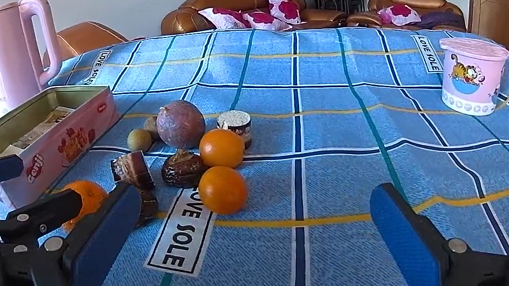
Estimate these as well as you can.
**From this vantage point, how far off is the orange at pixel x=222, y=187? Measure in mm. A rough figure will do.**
Roughly 182 mm

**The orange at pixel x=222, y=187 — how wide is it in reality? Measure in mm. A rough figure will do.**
Roughly 35 mm

